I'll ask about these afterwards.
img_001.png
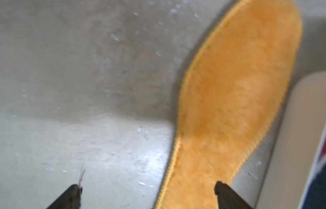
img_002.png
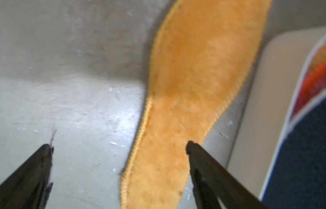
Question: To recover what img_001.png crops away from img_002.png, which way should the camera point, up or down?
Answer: down

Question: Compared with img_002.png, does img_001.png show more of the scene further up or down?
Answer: up

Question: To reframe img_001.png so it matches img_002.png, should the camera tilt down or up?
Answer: down

